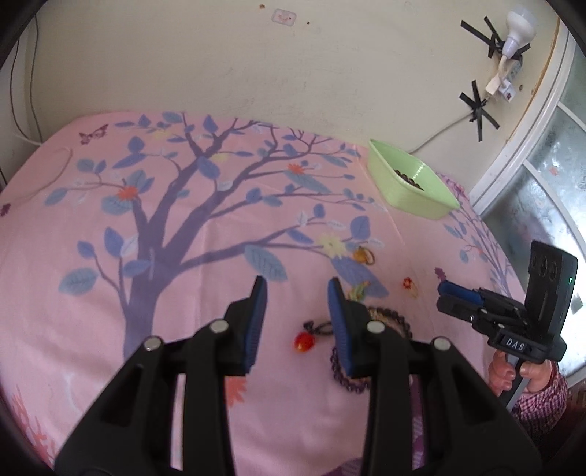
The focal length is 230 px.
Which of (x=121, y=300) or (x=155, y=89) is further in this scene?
(x=155, y=89)

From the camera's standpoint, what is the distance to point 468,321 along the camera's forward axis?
0.152m

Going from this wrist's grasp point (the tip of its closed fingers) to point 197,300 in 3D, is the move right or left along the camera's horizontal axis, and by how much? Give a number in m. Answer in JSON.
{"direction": "left", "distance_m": 0.075}

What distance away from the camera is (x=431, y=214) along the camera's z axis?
1.160 feet

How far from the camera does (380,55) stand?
0.293m

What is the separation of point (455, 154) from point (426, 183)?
21.1cm

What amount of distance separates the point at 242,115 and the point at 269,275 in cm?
31.4

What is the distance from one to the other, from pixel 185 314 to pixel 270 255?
93 mm

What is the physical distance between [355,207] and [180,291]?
0.241m

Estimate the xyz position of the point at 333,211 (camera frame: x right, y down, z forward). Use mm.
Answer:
(47, -26, 281)

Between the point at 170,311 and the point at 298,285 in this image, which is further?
the point at 298,285

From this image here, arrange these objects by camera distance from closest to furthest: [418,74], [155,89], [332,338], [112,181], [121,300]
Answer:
[121,300] → [332,338] → [112,181] → [155,89] → [418,74]

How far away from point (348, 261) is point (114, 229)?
239mm

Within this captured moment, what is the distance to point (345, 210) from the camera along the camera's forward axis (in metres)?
0.290

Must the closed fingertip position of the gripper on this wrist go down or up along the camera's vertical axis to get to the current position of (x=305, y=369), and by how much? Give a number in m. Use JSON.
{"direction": "down", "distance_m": 0.068}

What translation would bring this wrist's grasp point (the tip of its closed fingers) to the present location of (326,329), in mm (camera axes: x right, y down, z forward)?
(26, 46, 44)

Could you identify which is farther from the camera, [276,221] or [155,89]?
[155,89]

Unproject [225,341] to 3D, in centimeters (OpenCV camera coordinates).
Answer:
(-2.5, 3.9, 7.2)

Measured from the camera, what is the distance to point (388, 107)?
0.383m

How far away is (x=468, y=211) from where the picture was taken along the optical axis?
0.514 meters

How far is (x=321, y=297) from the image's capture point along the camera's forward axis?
7.63 inches

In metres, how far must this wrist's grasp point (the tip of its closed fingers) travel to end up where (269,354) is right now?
0.061

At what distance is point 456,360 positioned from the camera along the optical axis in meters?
0.053

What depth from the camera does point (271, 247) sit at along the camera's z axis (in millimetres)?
214

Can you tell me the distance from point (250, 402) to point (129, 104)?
0.474m

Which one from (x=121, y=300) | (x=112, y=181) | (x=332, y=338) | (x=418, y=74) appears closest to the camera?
(x=121, y=300)

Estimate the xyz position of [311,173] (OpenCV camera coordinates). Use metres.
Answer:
(0.023, -0.088, 0.328)
